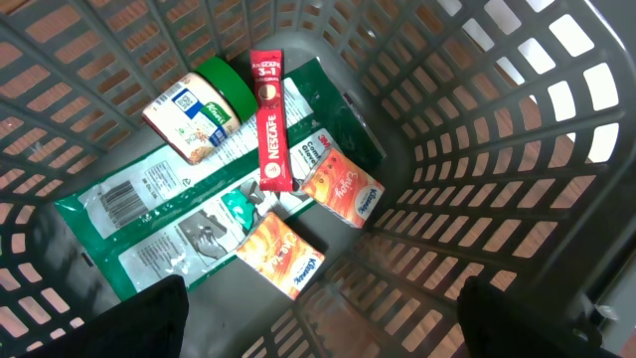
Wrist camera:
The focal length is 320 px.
**How much does the wrist need to advance for the fingertips to be even with the red coffee stick at (270, 119)? Answer in centimetres. No need to be exact.**
26 cm

**Operator question: is the red coffee stick at (270, 119) to the gripper's left in this view? Return a boolean.**
true

